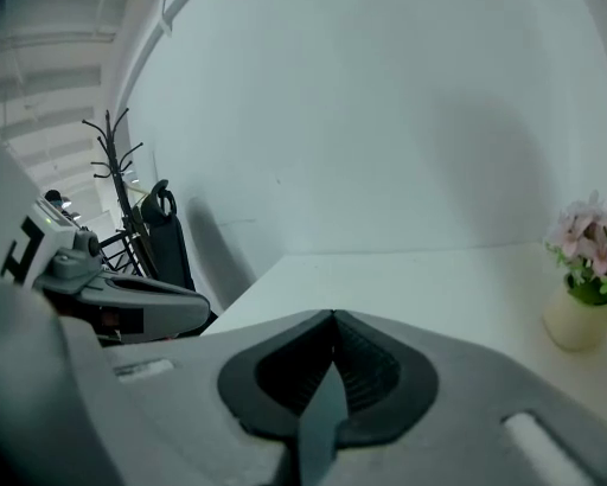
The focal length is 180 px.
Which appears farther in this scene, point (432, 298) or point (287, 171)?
point (287, 171)

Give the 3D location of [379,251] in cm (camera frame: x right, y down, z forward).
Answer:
(22.4, 3.0, 49.7)

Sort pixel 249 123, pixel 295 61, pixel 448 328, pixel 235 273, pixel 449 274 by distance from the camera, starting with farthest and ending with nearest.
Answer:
pixel 235 273 → pixel 249 123 → pixel 295 61 → pixel 449 274 → pixel 448 328

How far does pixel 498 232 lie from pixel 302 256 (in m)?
0.601

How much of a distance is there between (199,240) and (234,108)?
75.4cm

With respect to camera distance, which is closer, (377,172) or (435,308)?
(435,308)

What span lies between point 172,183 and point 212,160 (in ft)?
1.612

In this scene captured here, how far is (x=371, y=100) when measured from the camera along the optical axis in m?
0.328

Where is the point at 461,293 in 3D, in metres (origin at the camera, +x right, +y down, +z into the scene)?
(0.301, 0.111, 0.265)

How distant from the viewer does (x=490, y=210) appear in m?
0.294

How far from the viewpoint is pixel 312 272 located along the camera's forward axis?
0.522 metres

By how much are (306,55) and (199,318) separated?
0.619 m

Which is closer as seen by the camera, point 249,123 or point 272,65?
point 272,65

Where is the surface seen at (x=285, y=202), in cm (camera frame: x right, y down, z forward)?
(-6.4, -13.6, 59.1)

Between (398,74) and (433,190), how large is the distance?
30.2 cm

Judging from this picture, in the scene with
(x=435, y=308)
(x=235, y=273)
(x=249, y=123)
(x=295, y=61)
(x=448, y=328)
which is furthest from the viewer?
(x=235, y=273)

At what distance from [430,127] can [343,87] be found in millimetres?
246

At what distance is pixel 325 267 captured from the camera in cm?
52.1

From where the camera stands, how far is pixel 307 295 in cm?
43.3

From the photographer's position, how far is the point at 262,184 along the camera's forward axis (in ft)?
1.989

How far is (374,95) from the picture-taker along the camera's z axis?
32.0 centimetres

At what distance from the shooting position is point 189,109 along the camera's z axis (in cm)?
65.2

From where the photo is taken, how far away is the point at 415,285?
338 mm
